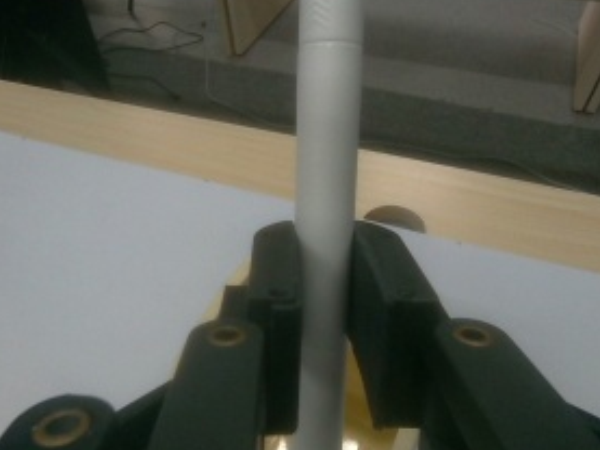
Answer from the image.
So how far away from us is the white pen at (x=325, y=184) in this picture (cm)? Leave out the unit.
8.9
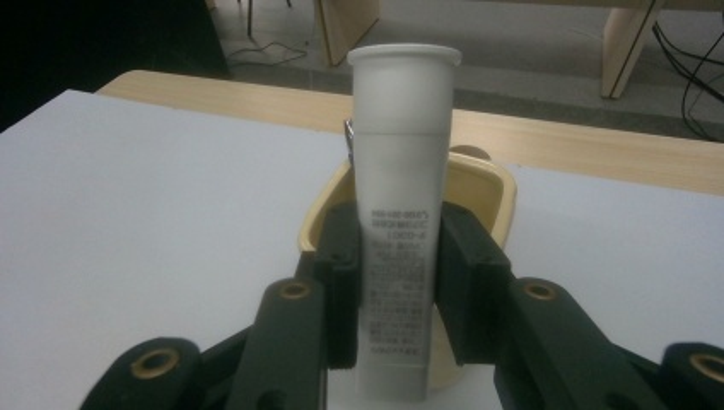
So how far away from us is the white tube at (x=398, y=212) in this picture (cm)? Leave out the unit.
8.4
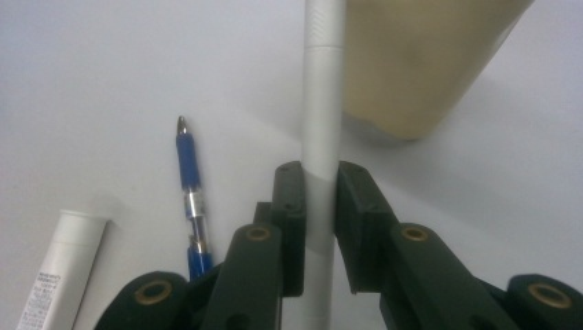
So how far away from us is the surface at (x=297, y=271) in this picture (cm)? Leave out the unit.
7.5
